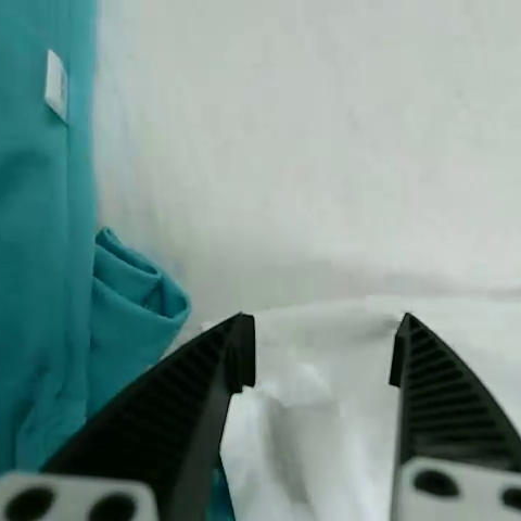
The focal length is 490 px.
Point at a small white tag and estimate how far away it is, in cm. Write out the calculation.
Location: (58, 86)
Endpoints: (55, 112), (58, 55)
Span in pixels = √((58 − 55)² + (112 − 55)²) = 57 px
Actual span ≈ 1.6 cm
Depth = focal length × actual span ÷ span in pixels = 490 × 1.6 ÷ 57 = 13.8 cm
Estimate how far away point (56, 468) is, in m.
0.08
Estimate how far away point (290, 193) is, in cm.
14.4
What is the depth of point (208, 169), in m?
0.14
